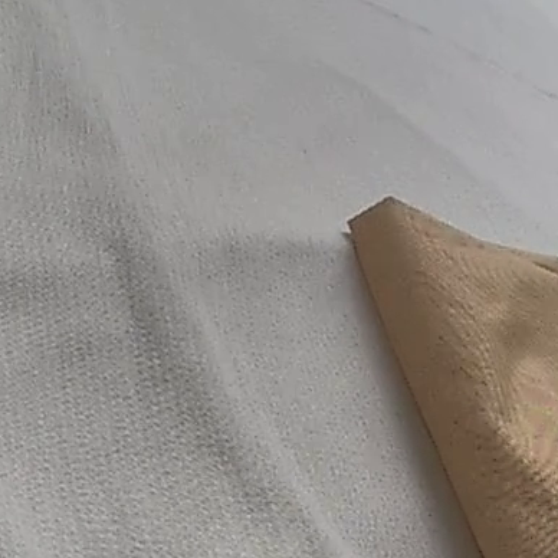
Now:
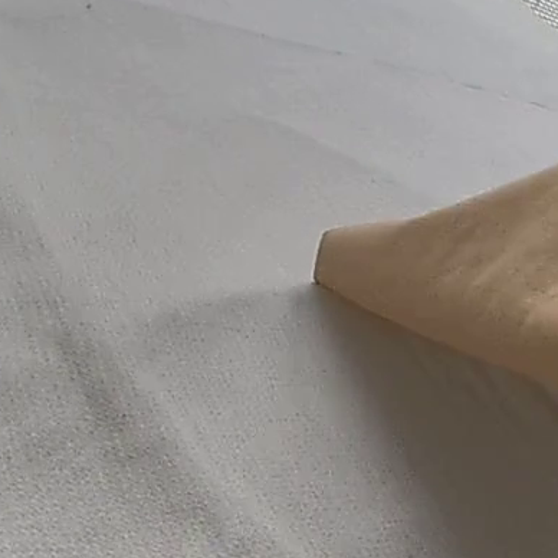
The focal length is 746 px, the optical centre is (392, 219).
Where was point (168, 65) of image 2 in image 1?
[262, 2]
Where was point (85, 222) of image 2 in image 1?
[159, 134]
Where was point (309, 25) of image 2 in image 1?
out of view
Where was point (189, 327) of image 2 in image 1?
[245, 262]
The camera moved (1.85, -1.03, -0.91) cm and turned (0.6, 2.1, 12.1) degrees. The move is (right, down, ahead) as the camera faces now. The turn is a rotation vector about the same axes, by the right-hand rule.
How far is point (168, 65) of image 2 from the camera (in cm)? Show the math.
In image 1: (262, 2)
Lens distortion: too large to triangulate
Depth by eye ≈ 44.4 cm
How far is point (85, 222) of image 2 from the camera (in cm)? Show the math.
In image 1: (159, 134)
Lens distortion: too large to triangulate
Depth by eye ≈ 29.0 cm
